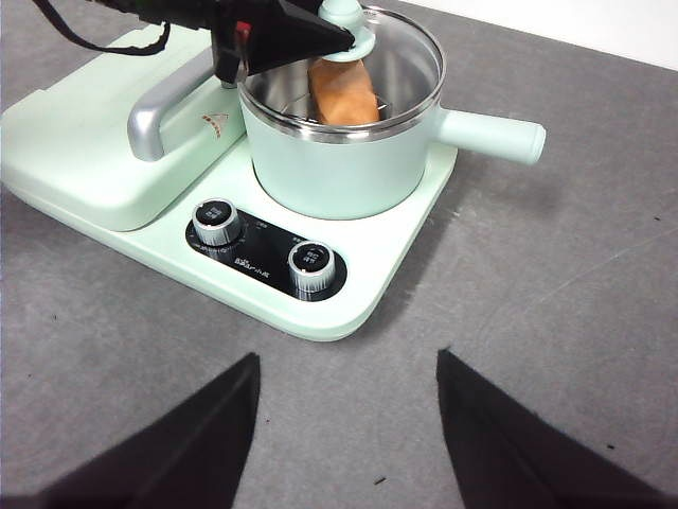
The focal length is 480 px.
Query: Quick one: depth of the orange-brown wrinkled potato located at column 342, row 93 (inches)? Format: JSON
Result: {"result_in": 14.0}
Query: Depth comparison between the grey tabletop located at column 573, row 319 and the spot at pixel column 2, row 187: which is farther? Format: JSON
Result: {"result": "spot at pixel column 2, row 187"}
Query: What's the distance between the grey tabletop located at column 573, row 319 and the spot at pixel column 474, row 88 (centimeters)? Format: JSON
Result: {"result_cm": 32.9}
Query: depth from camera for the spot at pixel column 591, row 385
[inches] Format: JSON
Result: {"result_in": 14.4}
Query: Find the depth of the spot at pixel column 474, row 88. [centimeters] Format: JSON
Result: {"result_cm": 59.8}
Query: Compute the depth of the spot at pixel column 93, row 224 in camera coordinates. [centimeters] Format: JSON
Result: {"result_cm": 37.3}
